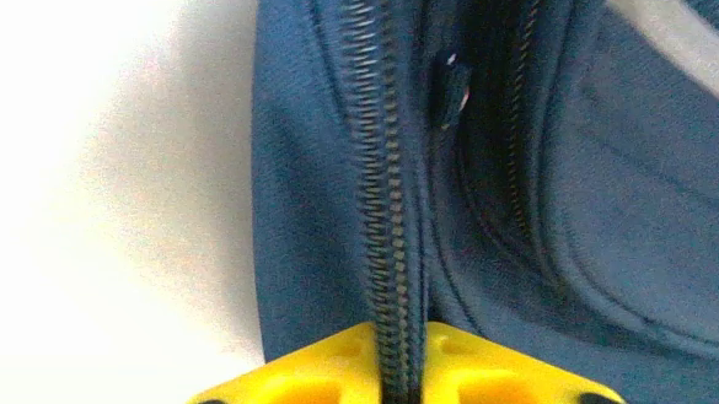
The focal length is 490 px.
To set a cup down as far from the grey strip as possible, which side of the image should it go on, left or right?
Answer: left
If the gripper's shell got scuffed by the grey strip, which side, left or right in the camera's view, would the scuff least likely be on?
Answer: left
